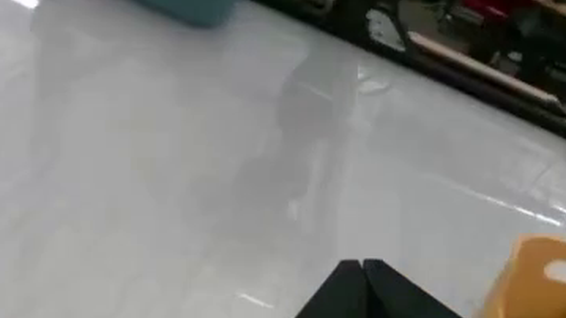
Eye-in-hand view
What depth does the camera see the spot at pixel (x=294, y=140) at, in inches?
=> 16.9 in
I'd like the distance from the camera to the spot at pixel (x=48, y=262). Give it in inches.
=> 10.1 in
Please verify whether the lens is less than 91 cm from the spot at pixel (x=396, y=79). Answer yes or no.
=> Yes
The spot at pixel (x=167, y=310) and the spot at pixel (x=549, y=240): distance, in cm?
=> 21.6 cm
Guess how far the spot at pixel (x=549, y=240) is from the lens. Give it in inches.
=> 11.2 in
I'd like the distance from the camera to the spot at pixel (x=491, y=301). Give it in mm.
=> 267 mm
